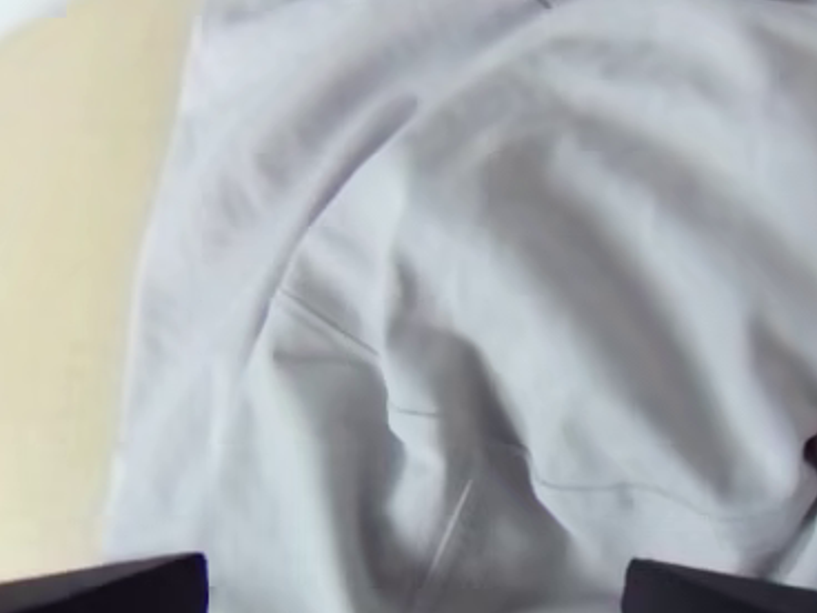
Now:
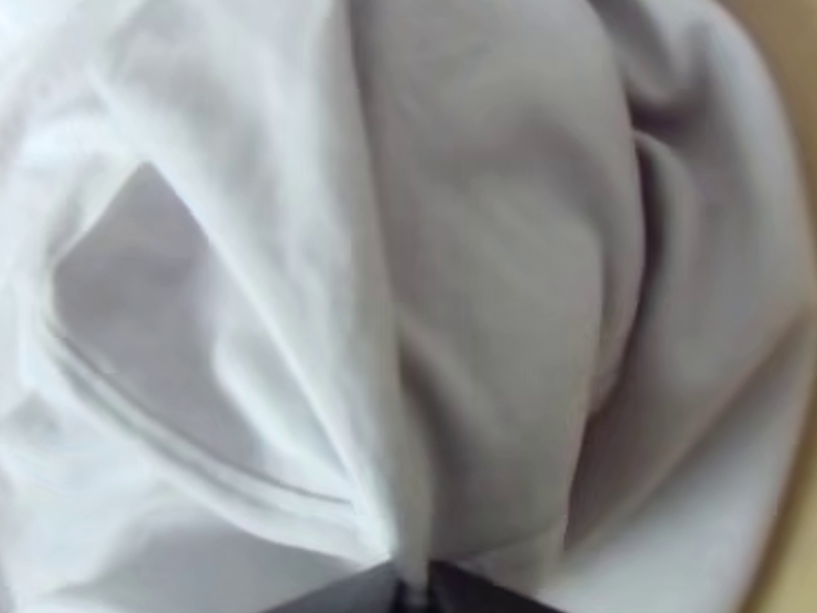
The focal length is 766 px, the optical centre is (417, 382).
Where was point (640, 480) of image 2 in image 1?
out of view
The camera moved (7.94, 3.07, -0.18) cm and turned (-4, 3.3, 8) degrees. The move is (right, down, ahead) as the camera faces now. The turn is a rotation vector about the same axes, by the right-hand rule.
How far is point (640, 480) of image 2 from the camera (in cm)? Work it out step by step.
Match in image 1: out of view, so can't triangulate
Estimated depth ~ 15.3 cm
